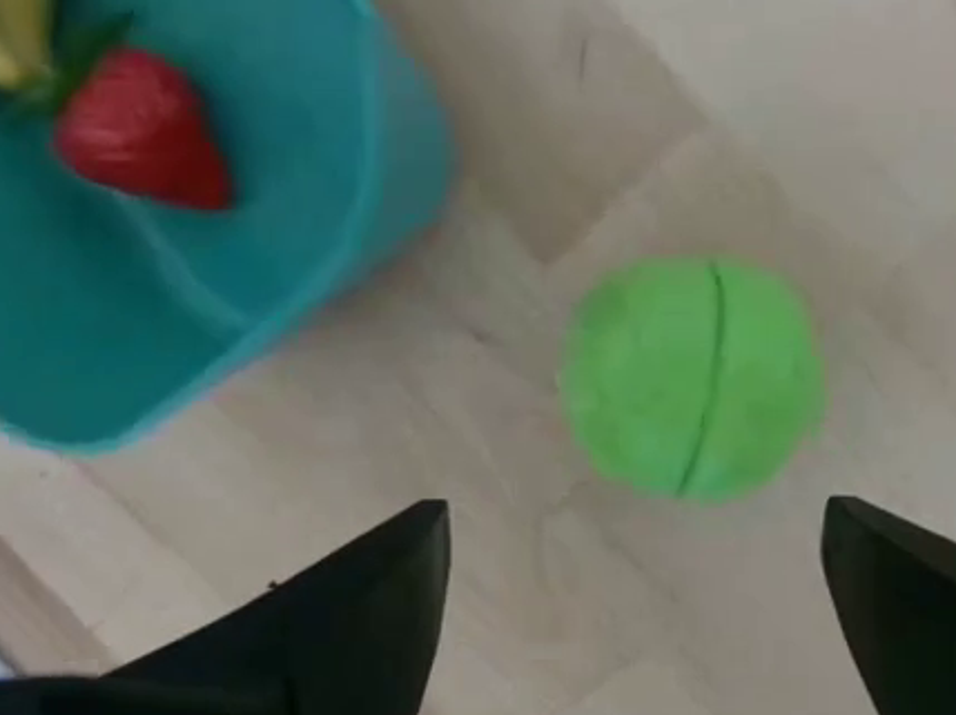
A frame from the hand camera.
[request] gripper aperture needed for the green ball?
(A) 0.3 in
(B) 0.6 in
(C) 1.9 in
(D) 1.1 in
[reply] (C) 1.9 in
[request] Which of these two is further from the camera: the green ball, the teal tub?
(A) the green ball
(B) the teal tub
[reply] (B) the teal tub
